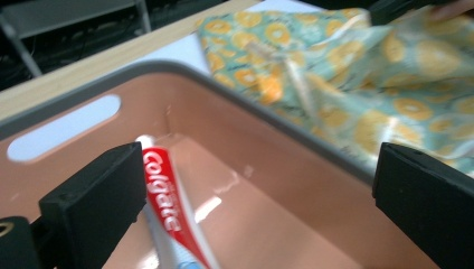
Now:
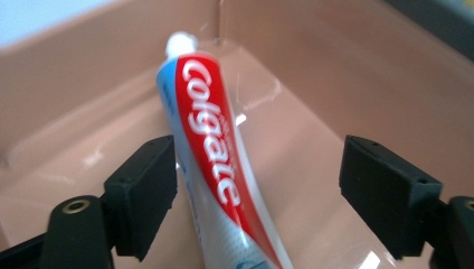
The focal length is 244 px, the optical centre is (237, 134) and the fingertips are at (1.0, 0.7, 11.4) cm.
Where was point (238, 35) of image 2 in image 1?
[183, 130]
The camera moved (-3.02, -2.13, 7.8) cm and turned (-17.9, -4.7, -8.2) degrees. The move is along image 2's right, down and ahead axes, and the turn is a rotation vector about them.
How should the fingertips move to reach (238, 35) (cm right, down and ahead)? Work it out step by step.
Match in image 1: (183, 130)
Lens distortion: small
Without the rotation = (183, 130) rotated by (17.9, 4.7, 8.2) degrees = (208, 45)
Disparity in x = 208 - 238 = -30 px
Pixels from centre = 208 - 237 = -29 px
Depth = (focal length × move right - pixels from centre × move ahead) / disparity = (244 × (-3.02) - (-29) × 7.8) / (-30) = (-736.88 - (-226.2)) / (-30) = -510.68 / (-30) = 17.0 cm
Right of the camera = (x - centre x) × depth / focal length = (238 - 237) × 17.0 / 244 = 0.1 cm
Down from the camera = (y - centre y) × depth / focal length = (35 - 134) × 17.0 / 244 = -6.9 cm
Offset = (right, down, depth) - fingertips = (0.1, -6.9, 17.0) - (1.0, 0.7, 11.4) = (-0.9, -7.6, 5.6) cm
If I closed now, would that point be between the fingertips? no
